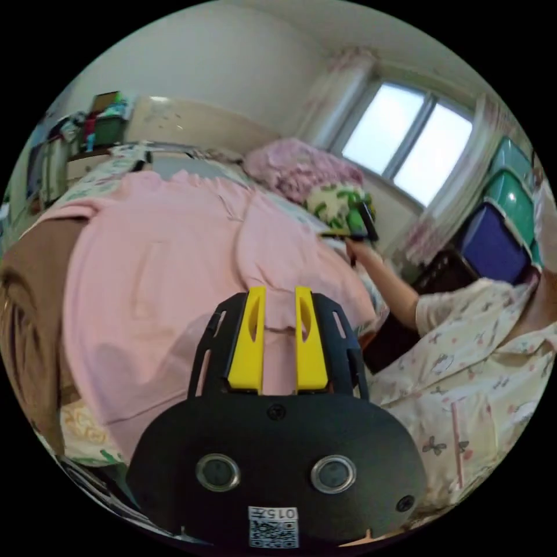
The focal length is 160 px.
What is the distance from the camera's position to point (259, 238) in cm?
53.2

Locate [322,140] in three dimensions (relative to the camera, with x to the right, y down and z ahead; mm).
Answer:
(743, -2506, 2105)

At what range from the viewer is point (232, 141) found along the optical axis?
2.18m

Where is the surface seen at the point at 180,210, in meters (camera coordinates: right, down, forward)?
(-0.350, -0.261, 0.476)

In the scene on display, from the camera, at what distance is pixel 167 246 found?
339 mm

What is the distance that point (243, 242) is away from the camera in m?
0.47

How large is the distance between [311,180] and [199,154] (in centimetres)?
157.6

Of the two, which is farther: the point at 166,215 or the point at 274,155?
the point at 274,155

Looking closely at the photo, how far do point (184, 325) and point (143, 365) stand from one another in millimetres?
98

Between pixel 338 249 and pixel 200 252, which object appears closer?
pixel 200 252

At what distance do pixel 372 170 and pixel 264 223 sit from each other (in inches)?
87.97

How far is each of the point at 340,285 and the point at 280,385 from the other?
43.1 centimetres

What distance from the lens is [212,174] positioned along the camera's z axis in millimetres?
1090

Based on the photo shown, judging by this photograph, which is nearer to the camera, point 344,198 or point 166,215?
point 166,215

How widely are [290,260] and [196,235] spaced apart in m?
0.30

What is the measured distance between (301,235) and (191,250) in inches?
19.44

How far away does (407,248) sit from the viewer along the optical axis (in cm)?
149.1

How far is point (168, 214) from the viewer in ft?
1.41

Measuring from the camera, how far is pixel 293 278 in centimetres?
46.7

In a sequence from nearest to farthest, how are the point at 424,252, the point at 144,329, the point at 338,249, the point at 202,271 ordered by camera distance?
the point at 144,329
the point at 202,271
the point at 338,249
the point at 424,252

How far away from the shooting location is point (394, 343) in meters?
1.22

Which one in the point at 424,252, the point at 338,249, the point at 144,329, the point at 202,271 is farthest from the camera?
the point at 424,252

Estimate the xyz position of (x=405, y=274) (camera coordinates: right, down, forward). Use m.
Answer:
(1.555, -0.130, 1.672)
